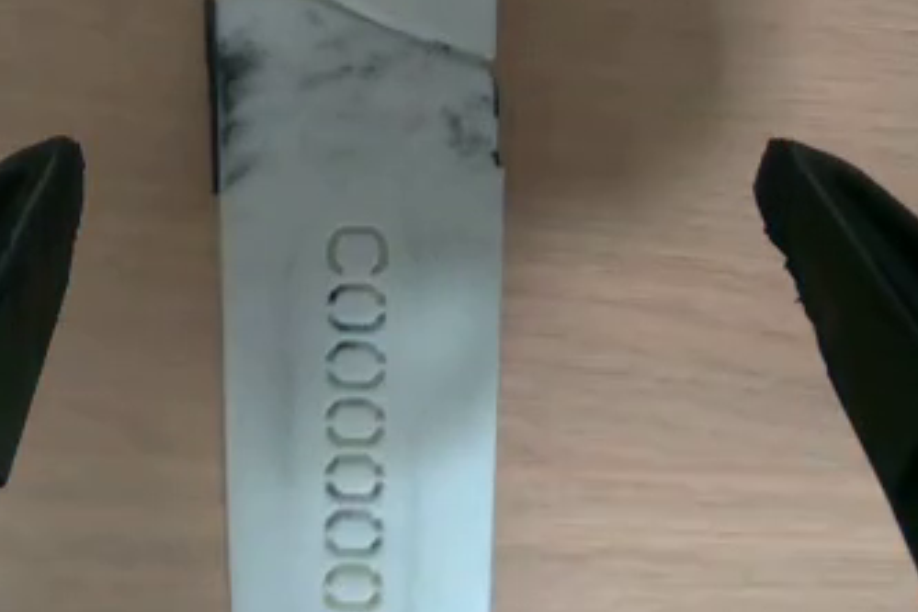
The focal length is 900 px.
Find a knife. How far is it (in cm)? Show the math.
Position in the image: (354, 92)
Edges: (213, 163), (502, 178)
Apparent size = √((502 − 213)² + (178 − 163)²) = 289 px
True size ≈ 5.1 cm
Depth = focal length × true size / apparent size = 900 × 5.1 / 289 = 15.9 cm
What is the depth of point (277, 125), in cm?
15.8
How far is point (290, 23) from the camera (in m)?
0.157
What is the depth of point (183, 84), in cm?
16.8
